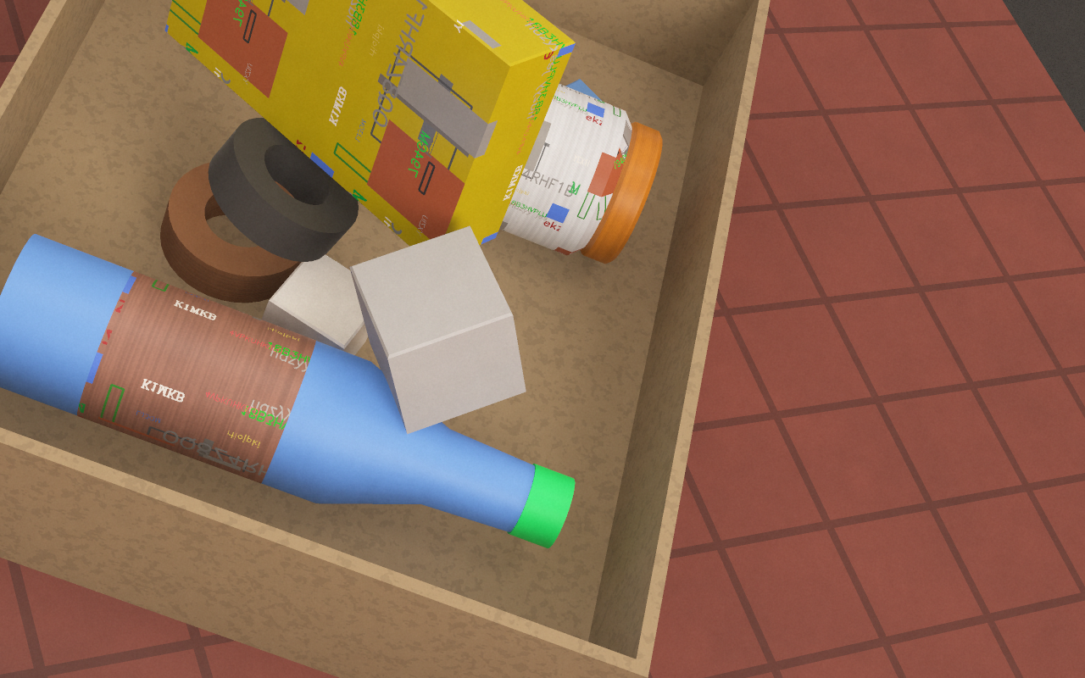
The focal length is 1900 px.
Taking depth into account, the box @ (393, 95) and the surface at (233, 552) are 189 mm apart.
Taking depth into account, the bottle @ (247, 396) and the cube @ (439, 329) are 79 mm apart.
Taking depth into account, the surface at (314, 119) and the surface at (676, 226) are 218 mm apart.
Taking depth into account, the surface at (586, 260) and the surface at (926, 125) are 254 mm apart.
